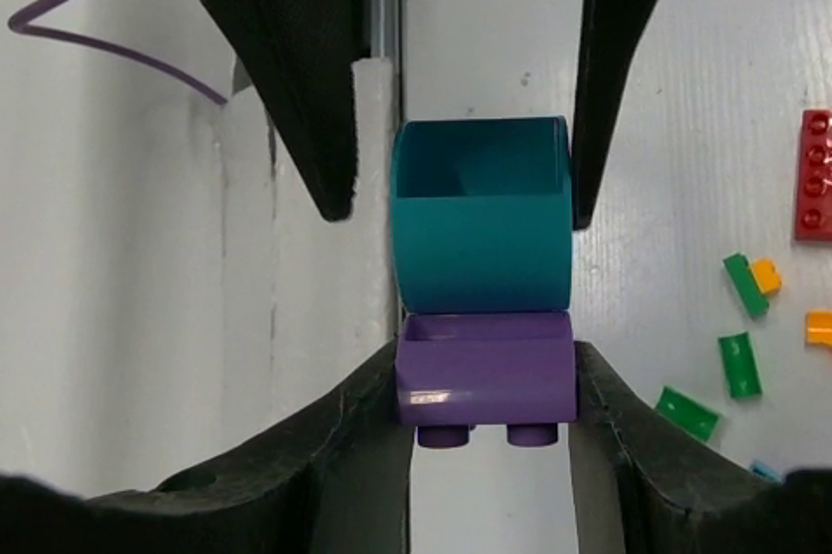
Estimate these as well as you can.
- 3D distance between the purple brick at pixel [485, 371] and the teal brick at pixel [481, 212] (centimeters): 2.7
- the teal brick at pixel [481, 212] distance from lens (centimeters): 11.8
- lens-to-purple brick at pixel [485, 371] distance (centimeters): 11.8
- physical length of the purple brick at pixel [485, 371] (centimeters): 3.1
